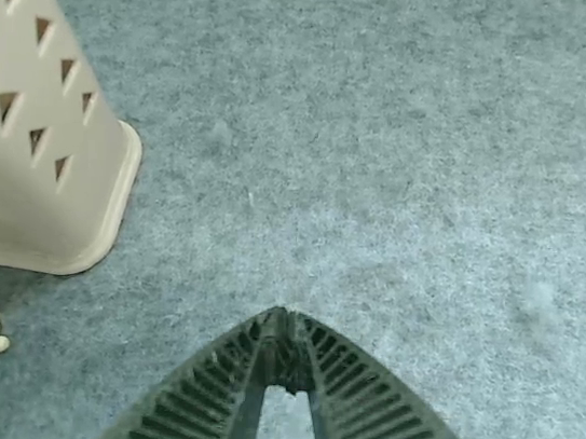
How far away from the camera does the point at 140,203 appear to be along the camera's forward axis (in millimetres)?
208

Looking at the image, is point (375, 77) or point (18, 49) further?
point (375, 77)

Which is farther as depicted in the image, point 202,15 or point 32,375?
point 202,15

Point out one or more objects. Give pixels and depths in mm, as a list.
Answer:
- basket (37, 153): 149 mm

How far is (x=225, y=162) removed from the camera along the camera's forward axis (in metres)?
0.216

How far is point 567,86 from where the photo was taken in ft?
0.766

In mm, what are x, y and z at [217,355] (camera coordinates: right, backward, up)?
(-16, -106, -29)

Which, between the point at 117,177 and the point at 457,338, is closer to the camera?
the point at 457,338

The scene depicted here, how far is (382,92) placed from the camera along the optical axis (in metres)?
0.232

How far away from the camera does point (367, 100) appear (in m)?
0.230

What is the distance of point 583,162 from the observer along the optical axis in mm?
215

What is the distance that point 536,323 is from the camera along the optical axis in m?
0.184

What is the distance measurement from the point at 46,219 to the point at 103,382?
0.200ft

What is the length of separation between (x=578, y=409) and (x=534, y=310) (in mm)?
38

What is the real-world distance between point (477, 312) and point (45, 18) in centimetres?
17.5

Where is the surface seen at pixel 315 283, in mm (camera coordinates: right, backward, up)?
(9, -192, -25)

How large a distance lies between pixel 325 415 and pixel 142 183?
0.149m

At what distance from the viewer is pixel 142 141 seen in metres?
0.221
